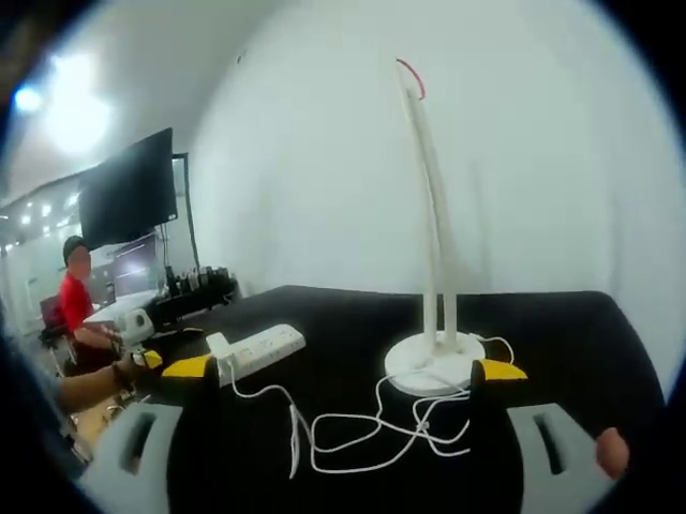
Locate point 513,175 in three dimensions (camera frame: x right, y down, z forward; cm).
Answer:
(38.1, -19.2, 38.2)

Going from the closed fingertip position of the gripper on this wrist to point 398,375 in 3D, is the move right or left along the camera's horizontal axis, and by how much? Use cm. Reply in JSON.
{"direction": "right", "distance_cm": 5.8}

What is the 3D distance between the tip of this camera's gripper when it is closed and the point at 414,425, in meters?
0.144

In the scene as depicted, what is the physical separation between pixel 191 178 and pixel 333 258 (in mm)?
2250

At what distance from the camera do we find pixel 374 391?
25.7cm

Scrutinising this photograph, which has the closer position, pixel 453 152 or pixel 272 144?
pixel 453 152

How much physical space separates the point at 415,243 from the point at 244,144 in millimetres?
1075

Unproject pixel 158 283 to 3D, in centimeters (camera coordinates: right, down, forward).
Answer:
(-68.7, 8.7, 62.0)

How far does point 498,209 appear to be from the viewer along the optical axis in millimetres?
429

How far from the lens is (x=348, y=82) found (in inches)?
23.08

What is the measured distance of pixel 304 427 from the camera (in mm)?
206

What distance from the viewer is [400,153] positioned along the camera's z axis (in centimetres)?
55.5

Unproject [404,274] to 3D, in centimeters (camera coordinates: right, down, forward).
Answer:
(17.1, 4.3, 63.8)

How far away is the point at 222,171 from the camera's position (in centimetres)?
132.7

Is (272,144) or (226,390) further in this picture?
(272,144)

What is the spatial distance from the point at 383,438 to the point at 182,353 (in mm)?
486

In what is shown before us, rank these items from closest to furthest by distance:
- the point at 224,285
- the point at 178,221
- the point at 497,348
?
1. the point at 497,348
2. the point at 224,285
3. the point at 178,221

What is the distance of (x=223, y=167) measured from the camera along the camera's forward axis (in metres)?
1.302

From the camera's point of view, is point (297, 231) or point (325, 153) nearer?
point (325, 153)

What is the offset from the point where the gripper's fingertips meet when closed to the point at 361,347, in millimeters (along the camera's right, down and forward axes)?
(18, 101, 253)

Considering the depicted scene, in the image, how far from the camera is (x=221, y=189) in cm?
137.9

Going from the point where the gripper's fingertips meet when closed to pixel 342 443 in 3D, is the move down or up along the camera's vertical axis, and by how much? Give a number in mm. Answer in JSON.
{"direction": "down", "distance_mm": 134}

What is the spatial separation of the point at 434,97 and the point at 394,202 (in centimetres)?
32.2

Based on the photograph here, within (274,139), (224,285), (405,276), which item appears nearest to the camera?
(405,276)

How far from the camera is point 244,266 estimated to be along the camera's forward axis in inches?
52.08

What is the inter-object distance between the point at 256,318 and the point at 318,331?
0.809 feet

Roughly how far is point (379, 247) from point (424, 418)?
0.531 m
